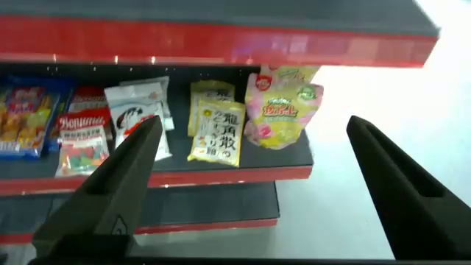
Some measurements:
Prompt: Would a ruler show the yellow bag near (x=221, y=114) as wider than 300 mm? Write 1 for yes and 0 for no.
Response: 0

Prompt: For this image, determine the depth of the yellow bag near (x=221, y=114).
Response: It's 69.0 cm away.

